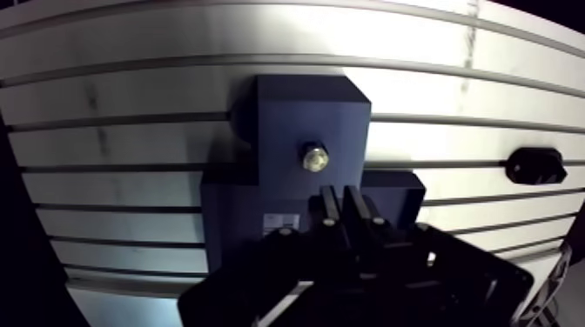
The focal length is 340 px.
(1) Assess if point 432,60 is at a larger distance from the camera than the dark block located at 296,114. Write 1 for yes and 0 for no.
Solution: 1
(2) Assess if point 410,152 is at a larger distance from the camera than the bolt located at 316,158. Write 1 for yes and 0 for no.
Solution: 1
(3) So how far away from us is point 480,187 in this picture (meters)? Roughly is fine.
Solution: 0.34 meters.
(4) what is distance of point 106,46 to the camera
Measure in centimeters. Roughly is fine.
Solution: 24 centimeters.
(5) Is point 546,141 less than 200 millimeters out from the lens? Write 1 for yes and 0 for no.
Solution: 0
